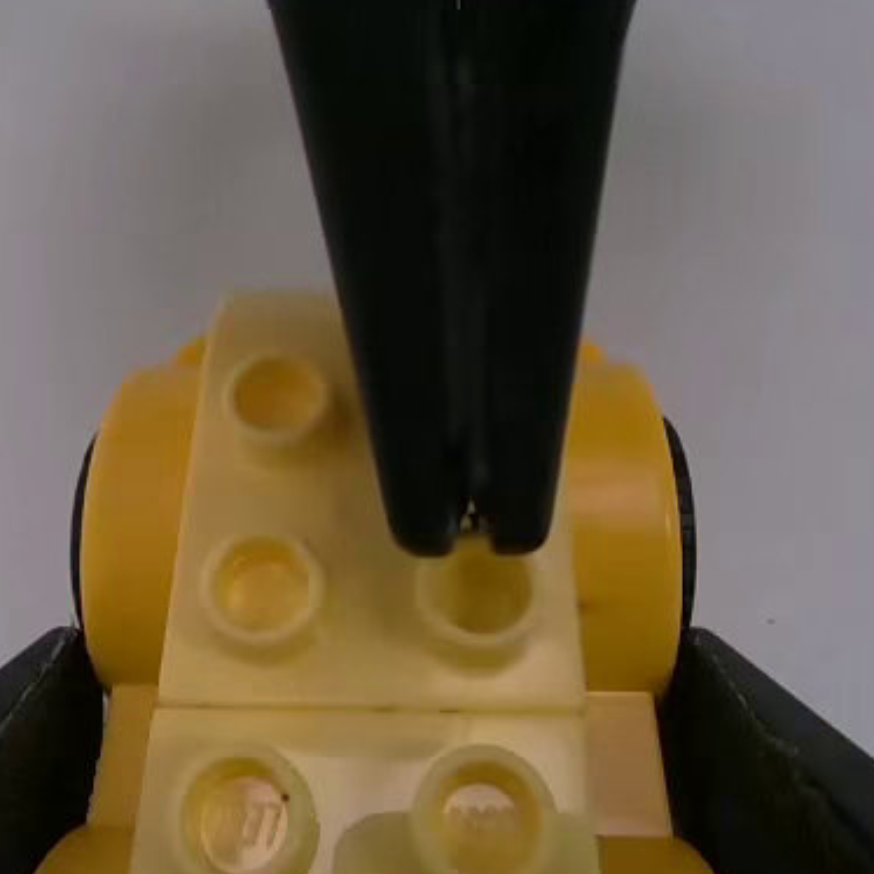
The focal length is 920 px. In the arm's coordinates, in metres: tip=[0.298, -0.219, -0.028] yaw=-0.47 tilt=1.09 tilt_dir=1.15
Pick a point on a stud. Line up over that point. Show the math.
Stud: at (484, 592)
Where the gripper would land: (370, 685)
Gap right in the image ≈ 0.012 m
Gap up in the image ≈ -0.002 m
Image right, in the arm's axes = (cos(yaw), sin(yaw)) = (cos(-0.47), sin(-0.47)) = (0.892, -0.453)
Image up, in the arm's axes = (-sin(yaw), cos(yaw)) = (0.453, 0.892)
Move = gap right × image right + gap up × image up = 0.012 × (0.892, -0.453) + (-0.002) × (0.453, 0.892) = (0.010, -0.007) m
Goal = tip + move = (0.298, -0.219) + (0.010, -0.007) = (0.308, -0.226) m
Distance to move = √(0.010² + (-0.007)²) = 0.012 m
Lined up to begin with (within 0.02 m)? 0.012 < 0.02, so yes
